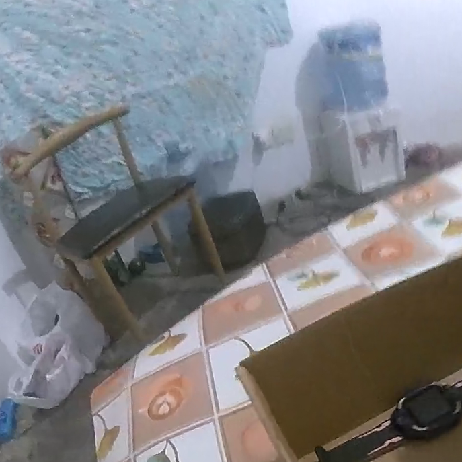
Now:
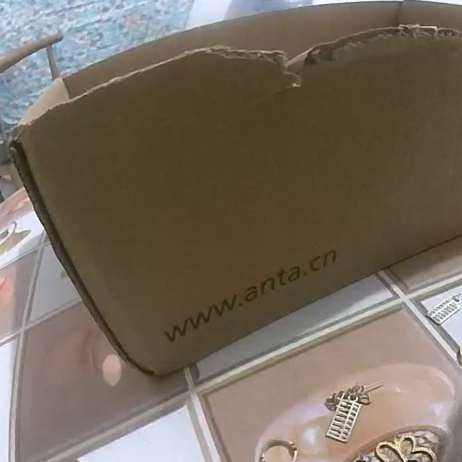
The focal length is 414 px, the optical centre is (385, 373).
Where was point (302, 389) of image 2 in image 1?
out of view
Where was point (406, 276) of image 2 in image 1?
out of view
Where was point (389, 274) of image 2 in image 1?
out of view
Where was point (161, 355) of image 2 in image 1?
out of view
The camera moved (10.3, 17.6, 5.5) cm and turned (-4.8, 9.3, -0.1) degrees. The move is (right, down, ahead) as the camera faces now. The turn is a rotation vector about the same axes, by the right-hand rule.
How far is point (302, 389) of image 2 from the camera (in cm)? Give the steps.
Same point in image 1: out of view, so can't triangulate
Depth by eye: about 15.4 cm
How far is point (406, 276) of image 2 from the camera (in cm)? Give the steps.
Same point in image 1: out of view, so can't triangulate
Depth by eye: about 19.2 cm
